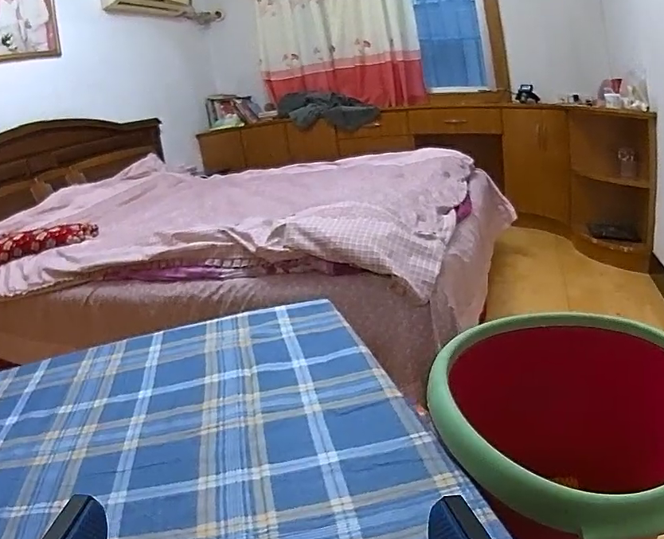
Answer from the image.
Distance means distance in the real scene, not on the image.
[request] What is the distance between pixel (153,74) and pixel (638,369), measured point to point?
[reply] 3623 mm
[request] Depth estimate for pixel (485,501), please.
[reply] 262 mm
[request] what depth is pixel (638,369) at
[reply] 393 mm
